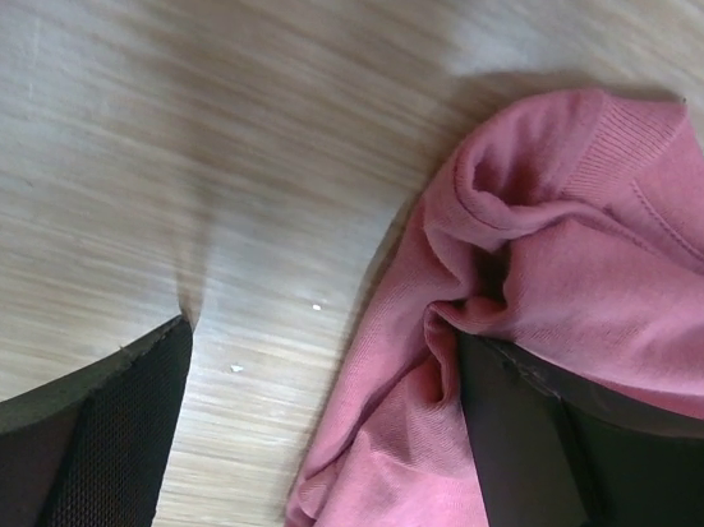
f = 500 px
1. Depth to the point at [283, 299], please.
approximately 14.7 cm
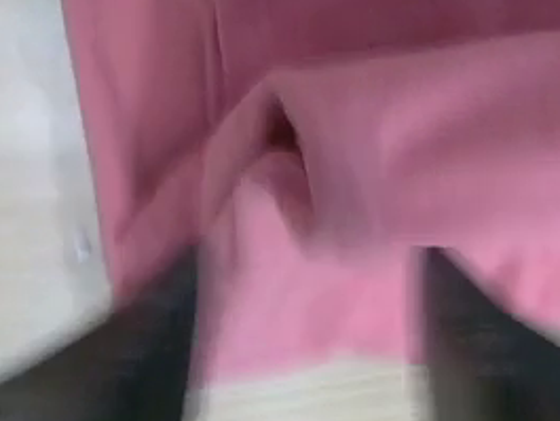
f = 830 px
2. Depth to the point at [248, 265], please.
approximately 28.0 cm
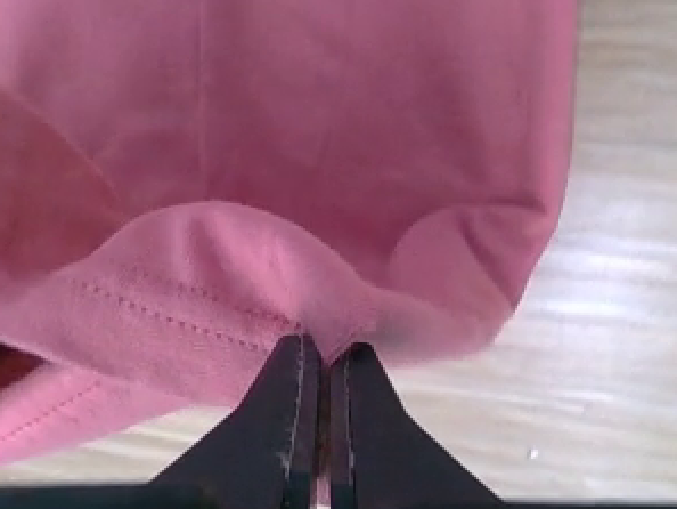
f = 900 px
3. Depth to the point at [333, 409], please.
approximately 11.3 cm
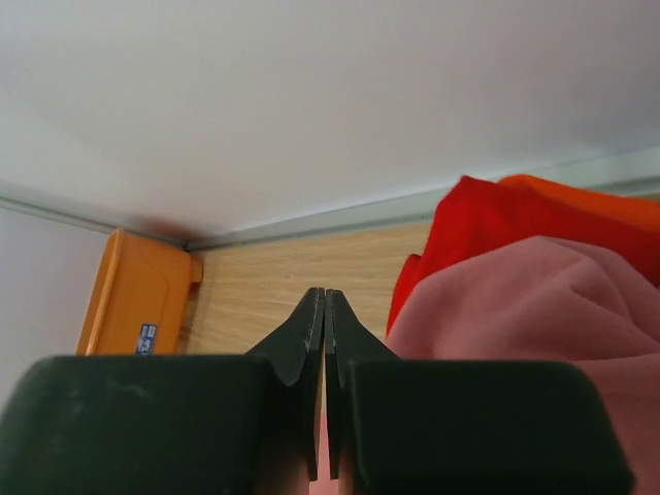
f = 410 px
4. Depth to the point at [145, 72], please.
approximately 27.7 cm
